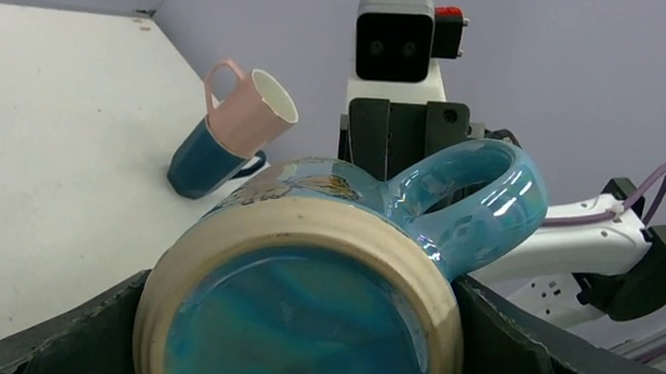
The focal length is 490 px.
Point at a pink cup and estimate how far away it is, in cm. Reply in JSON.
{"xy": [258, 111], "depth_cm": 59.3}
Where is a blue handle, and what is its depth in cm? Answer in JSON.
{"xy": [471, 233], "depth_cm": 12.7}
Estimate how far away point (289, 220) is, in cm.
10.6
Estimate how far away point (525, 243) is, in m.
0.411
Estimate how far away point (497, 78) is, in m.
0.788
